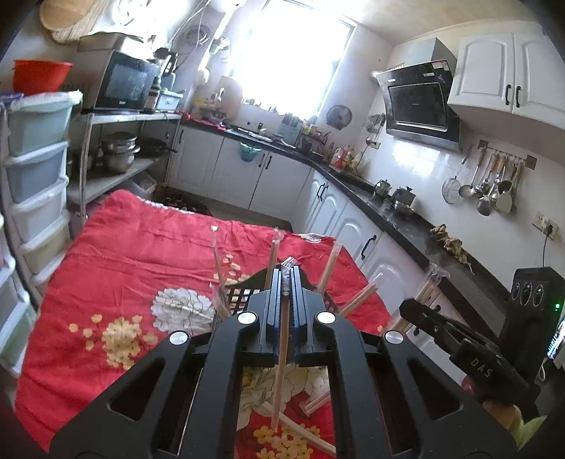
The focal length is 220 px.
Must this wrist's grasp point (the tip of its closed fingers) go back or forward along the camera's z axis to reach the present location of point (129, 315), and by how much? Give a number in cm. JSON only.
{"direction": "forward", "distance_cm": 13.2}

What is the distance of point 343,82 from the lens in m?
2.06

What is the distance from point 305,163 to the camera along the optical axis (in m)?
1.91

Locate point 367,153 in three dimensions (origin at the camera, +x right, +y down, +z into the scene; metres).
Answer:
(0.898, -0.758, 2.093)

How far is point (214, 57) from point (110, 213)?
220.6 centimetres

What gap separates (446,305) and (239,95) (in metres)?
2.42

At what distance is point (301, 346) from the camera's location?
6.9 cm

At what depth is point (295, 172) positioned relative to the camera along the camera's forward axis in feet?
6.33

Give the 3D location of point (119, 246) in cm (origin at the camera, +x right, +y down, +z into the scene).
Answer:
(-34.7, 4.6, 36.8)

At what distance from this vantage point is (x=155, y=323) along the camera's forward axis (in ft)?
0.91

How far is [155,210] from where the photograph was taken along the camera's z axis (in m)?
0.55

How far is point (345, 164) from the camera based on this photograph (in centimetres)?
207.7

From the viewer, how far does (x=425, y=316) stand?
0.14 metres

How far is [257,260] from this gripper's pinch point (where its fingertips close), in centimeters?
41.5

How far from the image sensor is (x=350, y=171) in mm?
2085

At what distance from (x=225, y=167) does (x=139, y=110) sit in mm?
1028

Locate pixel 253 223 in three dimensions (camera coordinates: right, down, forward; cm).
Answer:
(-26.2, -1.8, 201.7)

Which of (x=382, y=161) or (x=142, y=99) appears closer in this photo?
(x=142, y=99)

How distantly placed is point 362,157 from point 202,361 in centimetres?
239.8

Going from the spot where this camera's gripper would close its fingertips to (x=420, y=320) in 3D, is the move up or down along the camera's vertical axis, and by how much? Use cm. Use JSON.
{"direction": "down", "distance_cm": 4.3}

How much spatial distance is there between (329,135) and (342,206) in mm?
1375

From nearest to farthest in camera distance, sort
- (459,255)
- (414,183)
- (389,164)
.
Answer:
(459,255)
(414,183)
(389,164)

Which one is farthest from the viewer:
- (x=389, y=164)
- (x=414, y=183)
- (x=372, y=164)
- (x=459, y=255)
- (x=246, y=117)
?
(x=246, y=117)

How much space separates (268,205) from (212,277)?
1660mm

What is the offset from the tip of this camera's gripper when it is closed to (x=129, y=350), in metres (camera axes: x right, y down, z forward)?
(-0.220, 0.146, 0.086)

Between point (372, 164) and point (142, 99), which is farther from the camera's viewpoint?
point (372, 164)

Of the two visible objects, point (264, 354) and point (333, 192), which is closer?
point (264, 354)
